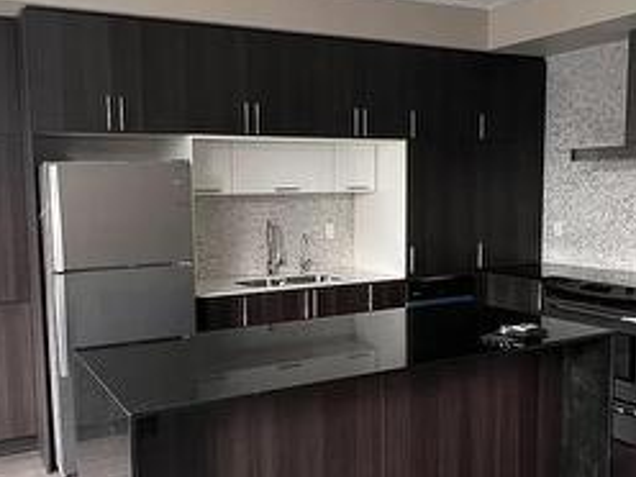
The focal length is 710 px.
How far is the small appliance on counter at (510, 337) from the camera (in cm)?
268.1
